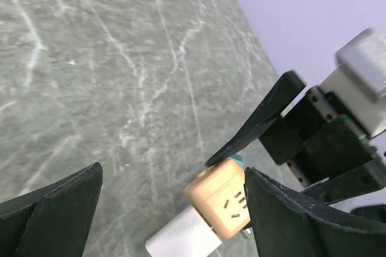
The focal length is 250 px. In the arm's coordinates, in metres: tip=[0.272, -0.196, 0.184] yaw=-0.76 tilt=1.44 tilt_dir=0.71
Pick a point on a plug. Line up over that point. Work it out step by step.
Plug: pixel (183, 245)
Spot straight below the gripper: (85, 221)
Offset right in the image: about 0.068 m
Offset up in the image: about -0.028 m
Image right, in the arm's axes = (cos(yaw), sin(yaw)) = (cos(-0.76), sin(-0.76)) = (0.725, -0.689)
Image up, in the arm's axes = (-sin(yaw), cos(yaw)) = (0.689, 0.725)
Move = offset right * image right + offset up * image up = 0.068 * (0.725, -0.689) + (-0.028) * (0.689, 0.725) = (0.030, -0.067) m
New position = tip + move = (0.272, -0.196) + (0.030, -0.067) = (0.302, -0.263) m
Distance to move = sqrt(0.030^2 + (-0.067)^2) = 0.073 m
Already lined up (within 0.02 m)? 0.073 >= 0.02, so no
